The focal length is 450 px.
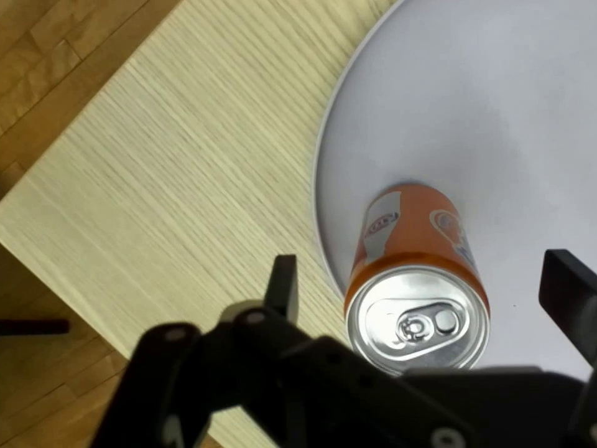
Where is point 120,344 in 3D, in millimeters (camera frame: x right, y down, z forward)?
(-125, 86, 335)

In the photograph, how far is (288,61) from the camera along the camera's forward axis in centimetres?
24.7

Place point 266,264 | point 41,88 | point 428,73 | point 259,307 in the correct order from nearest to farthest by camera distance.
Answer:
point 259,307 → point 428,73 → point 266,264 → point 41,88

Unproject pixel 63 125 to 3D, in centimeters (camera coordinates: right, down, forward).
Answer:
(-53.3, -22.5, 107.7)

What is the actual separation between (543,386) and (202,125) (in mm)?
228

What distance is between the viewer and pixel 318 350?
9.3 centimetres

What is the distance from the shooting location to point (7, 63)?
1.056 m

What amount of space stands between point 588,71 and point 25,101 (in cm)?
116.6

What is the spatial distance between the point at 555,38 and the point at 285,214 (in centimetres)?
17.2

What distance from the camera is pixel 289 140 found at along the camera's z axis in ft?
0.859

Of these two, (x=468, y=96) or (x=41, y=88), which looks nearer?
(x=468, y=96)

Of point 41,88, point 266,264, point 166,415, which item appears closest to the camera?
point 166,415

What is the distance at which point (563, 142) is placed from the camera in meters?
0.231

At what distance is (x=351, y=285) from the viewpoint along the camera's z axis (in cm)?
17.9

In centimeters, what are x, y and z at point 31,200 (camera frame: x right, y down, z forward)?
(-17.1, -1.5, 30.6)

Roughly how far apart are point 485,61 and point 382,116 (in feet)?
0.193

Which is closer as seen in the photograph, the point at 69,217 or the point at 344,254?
the point at 344,254

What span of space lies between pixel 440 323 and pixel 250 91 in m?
0.164

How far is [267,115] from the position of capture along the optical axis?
0.259m

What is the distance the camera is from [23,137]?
3.640 ft

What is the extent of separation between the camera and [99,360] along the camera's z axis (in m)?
1.310

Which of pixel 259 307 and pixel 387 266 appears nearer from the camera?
pixel 259 307

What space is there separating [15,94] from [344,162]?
1.089m
